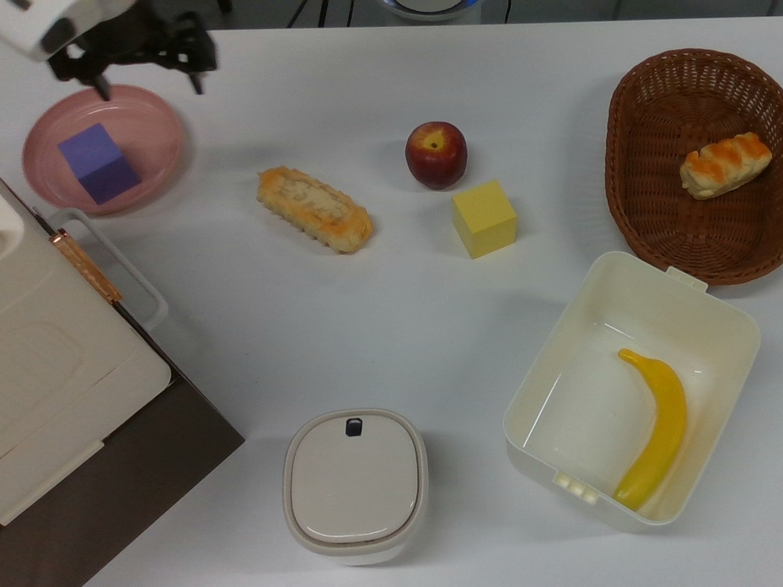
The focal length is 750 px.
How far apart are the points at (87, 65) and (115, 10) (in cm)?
13.3
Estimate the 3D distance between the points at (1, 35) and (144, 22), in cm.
11.5
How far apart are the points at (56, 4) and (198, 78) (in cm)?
19.7
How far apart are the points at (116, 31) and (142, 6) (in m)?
0.03
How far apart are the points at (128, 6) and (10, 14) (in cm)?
8.9
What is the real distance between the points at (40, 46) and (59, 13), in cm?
3.1
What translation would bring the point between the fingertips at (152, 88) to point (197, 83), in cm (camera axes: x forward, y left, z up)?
-1.0, -5.0, 0.3
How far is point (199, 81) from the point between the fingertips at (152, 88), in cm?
5.4
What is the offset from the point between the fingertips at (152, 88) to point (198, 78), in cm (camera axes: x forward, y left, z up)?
-1.7, -5.4, 0.5
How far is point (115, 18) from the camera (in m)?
0.62
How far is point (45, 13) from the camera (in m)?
0.57
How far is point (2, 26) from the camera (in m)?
0.57
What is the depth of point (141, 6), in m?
0.64
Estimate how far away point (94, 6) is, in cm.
58.8
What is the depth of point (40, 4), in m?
0.57
